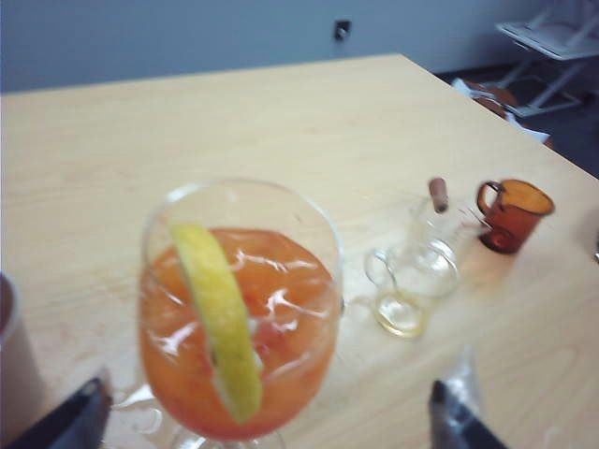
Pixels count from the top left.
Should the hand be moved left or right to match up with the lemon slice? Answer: left
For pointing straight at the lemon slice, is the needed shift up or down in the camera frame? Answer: up
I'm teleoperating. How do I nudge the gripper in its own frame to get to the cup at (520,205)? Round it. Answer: right 0.23 metres, down 0.12 metres and forward 0.33 metres
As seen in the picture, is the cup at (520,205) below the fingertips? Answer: no
